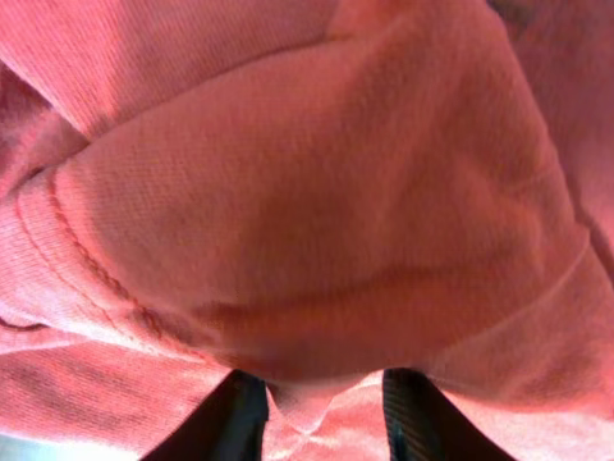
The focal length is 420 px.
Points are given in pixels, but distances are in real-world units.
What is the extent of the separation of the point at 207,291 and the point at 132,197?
0.023 m

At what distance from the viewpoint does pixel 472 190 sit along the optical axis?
8.7 centimetres

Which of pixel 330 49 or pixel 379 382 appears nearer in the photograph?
pixel 330 49

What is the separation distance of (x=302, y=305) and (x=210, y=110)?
43 mm

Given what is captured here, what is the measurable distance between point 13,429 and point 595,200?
15.9cm

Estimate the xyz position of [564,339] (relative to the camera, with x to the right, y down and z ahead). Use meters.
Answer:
(0.064, 0.027, 0.099)

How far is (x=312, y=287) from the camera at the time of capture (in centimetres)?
8.8

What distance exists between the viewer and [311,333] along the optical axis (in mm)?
90

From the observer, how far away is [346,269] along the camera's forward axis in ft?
0.289

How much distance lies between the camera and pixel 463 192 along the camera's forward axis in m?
0.087

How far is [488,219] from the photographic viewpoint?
0.291ft

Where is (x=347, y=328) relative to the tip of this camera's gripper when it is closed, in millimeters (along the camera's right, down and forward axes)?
(6, -13, -5)

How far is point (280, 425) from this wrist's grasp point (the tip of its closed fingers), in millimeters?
32

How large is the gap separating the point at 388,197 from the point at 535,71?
0.048m

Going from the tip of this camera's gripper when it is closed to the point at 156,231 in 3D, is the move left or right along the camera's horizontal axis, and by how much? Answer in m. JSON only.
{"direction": "left", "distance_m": 0.031}

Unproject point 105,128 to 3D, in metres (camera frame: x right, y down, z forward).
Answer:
(-0.038, -0.019, 0.079)

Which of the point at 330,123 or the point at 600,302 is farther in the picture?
the point at 600,302

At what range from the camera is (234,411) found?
0.068 meters

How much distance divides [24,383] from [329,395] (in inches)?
3.03

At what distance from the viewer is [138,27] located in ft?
0.247

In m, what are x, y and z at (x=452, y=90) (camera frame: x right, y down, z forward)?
(0.028, -0.027, 0.079)

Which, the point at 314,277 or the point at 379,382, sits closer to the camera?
the point at 314,277

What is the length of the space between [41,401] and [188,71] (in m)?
0.090

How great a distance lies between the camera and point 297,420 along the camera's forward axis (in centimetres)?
10.9

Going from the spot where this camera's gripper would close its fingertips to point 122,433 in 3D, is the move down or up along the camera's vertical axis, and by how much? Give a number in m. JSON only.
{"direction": "down", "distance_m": 0.019}
